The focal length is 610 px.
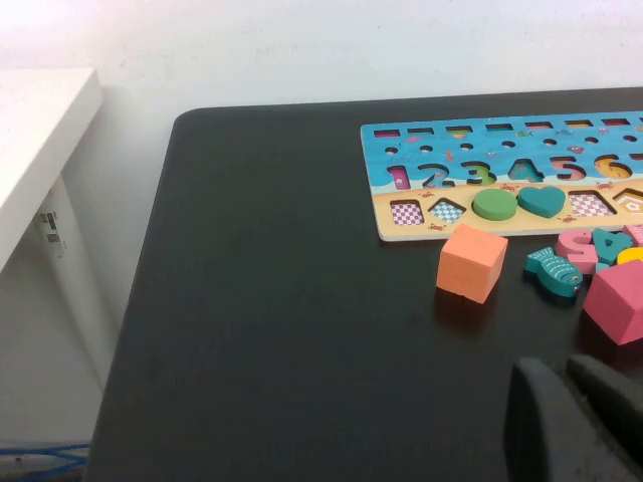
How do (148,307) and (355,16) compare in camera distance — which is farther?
(355,16)

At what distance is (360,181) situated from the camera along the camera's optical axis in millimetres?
555

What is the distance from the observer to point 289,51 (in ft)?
2.103

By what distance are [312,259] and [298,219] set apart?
0.054 m

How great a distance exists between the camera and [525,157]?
573mm

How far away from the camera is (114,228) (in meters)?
0.755

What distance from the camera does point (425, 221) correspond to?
0.505 metres

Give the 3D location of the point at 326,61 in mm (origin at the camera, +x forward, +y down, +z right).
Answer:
(651, -197, 2)

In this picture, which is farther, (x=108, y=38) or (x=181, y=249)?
(x=108, y=38)

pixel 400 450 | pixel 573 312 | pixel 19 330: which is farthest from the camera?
pixel 19 330

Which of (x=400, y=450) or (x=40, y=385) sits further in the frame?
(x=40, y=385)

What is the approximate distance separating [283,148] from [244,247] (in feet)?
0.518

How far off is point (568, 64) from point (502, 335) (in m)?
0.407

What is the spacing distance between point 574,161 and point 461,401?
0.307 meters

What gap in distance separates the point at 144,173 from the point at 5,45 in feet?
0.612

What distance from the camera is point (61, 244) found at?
65.0 centimetres

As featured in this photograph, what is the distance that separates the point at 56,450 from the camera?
958 mm

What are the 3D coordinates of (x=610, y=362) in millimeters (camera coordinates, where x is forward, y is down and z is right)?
(387, 73, 180)

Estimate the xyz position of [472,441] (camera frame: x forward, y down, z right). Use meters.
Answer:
(0.344, 0.109, 0.083)

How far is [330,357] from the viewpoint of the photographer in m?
0.393

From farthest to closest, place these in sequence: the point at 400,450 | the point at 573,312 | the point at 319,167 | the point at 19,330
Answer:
the point at 19,330
the point at 319,167
the point at 573,312
the point at 400,450

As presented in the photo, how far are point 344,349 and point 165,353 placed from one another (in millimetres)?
116

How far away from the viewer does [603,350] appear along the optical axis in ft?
1.293
